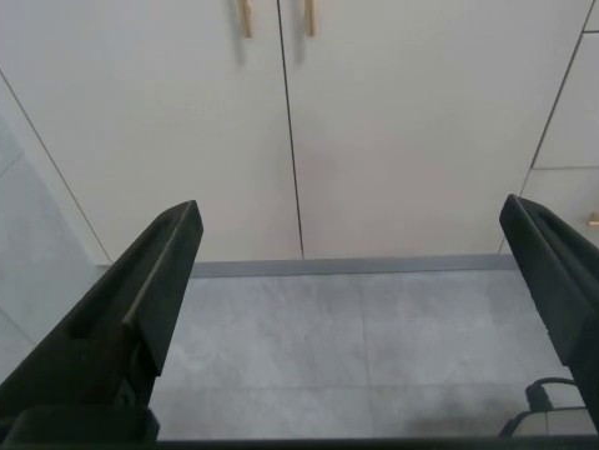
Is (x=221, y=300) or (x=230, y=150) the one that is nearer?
(x=230, y=150)

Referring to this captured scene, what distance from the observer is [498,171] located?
2.467ft

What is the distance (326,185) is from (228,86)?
0.835ft

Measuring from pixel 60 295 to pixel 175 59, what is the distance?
0.525 m

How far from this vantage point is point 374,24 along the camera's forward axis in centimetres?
57.4

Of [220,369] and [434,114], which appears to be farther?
[220,369]

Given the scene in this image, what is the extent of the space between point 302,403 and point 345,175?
464mm

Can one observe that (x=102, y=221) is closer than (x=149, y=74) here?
No

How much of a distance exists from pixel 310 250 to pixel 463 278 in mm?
409

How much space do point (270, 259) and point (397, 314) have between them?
0.327 m

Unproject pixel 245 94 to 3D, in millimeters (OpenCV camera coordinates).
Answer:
(-85, -208, 658)

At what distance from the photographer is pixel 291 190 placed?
79.8 cm

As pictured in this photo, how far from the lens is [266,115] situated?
2.244 ft

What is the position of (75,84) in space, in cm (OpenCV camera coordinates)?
(-34.7, -21.8, 65.2)

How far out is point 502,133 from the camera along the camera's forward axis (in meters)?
0.693

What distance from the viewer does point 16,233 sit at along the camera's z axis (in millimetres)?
718

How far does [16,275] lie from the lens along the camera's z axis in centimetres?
71.6

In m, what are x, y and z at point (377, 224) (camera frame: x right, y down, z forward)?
(0.166, -0.002, 0.859)

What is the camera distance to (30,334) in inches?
29.37

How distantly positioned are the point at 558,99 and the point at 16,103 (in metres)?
0.877

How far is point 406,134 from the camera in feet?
2.301
